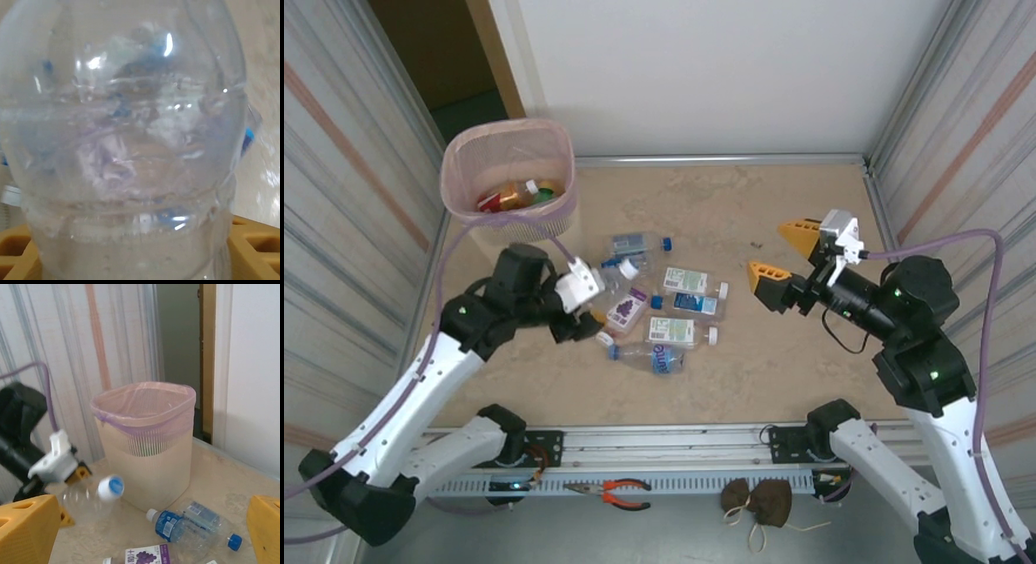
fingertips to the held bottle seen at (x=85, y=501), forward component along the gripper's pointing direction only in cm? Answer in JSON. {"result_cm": 19.5}
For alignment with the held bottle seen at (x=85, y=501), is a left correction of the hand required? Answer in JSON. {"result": true}
